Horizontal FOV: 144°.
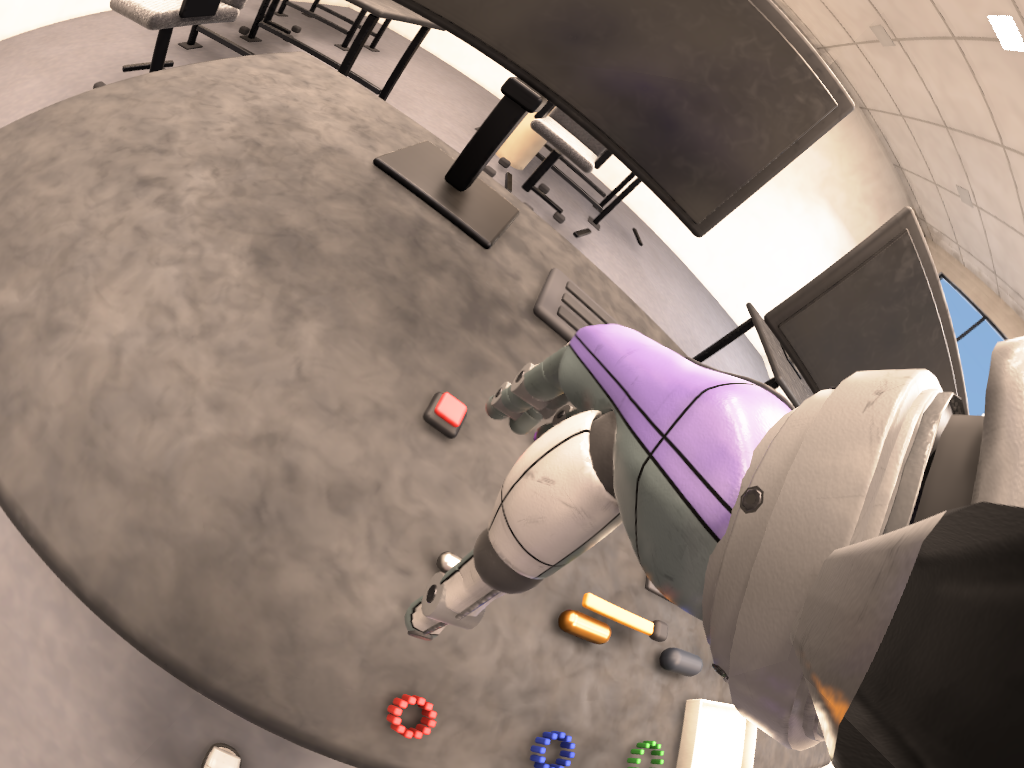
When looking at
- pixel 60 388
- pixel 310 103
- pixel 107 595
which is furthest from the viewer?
pixel 310 103

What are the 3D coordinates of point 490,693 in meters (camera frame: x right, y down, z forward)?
(-0.016, 0.235, 0.248)

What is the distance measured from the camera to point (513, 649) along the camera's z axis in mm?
281

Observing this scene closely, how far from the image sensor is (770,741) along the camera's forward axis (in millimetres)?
381

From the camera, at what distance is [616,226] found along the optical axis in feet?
12.520

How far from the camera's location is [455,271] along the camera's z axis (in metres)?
0.490

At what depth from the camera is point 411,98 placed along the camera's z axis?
2.644m

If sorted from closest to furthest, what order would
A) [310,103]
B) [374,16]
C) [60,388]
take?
1. [60,388]
2. [310,103]
3. [374,16]

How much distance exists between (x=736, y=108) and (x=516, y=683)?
2.223 feet

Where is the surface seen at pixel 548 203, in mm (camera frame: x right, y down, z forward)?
(258, -1278, 2689)

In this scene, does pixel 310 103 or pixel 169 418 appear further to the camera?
pixel 310 103

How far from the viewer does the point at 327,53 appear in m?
2.319

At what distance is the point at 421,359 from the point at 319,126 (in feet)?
1.401

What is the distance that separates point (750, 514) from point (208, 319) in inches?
14.04

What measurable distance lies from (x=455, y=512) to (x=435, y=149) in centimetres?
59.8

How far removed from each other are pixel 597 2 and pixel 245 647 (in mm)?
720

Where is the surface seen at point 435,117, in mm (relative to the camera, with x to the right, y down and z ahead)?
(-596, -2076, 2673)

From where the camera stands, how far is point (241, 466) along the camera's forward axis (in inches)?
9.14

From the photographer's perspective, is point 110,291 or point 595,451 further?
point 110,291

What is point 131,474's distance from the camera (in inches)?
6.93

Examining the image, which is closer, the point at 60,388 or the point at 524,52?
the point at 60,388

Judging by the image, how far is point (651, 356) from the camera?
0.316 ft

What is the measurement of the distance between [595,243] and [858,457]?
10.955ft
